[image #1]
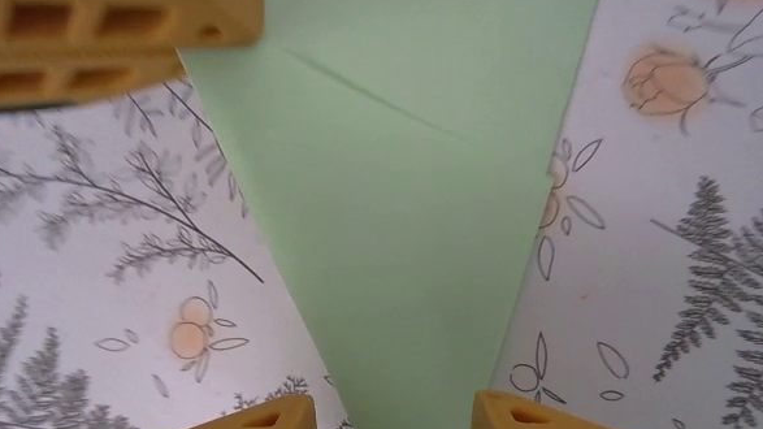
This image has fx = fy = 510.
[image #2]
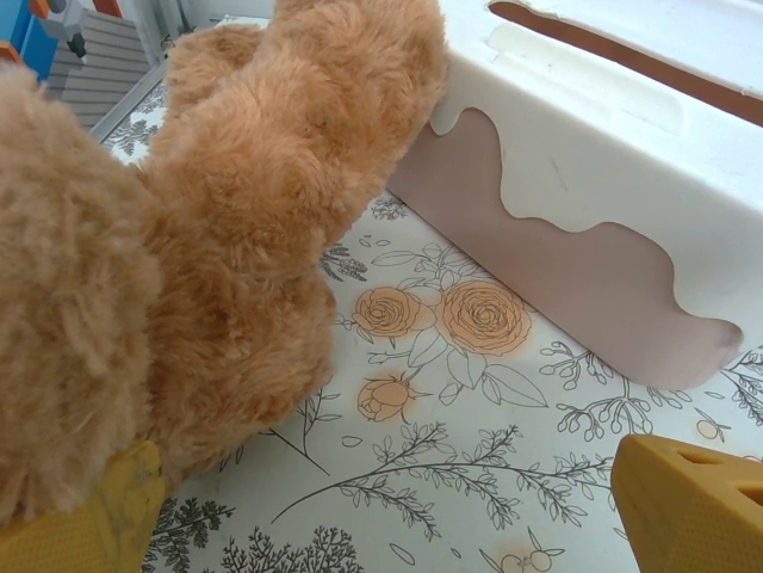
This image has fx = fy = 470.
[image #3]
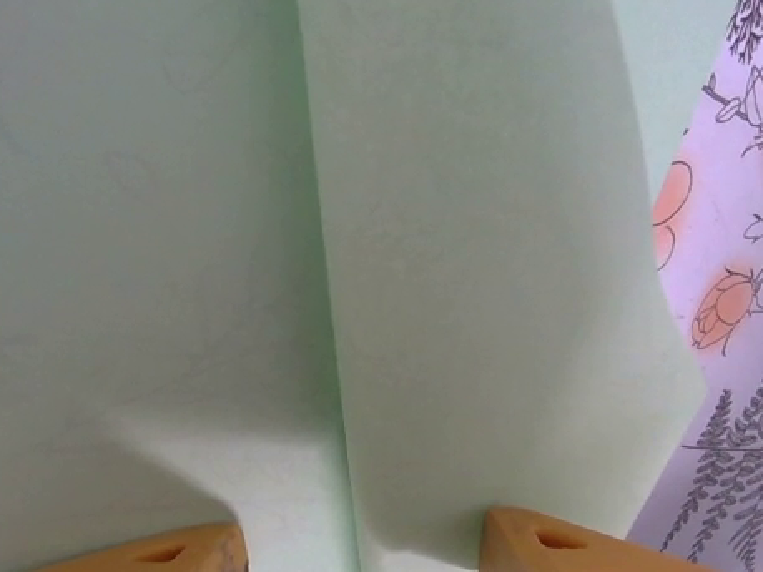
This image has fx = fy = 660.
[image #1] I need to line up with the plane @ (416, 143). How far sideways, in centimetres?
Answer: 0.6 cm right
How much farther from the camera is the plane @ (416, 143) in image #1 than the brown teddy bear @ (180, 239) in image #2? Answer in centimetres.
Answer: 2.7 cm
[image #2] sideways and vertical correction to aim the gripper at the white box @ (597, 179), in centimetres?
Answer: 6.3 cm right, 4.1 cm up
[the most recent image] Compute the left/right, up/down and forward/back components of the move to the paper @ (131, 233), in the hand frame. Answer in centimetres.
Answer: 2.3 cm left, 4.9 cm up, 0.6 cm back
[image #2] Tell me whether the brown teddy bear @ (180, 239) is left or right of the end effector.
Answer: left
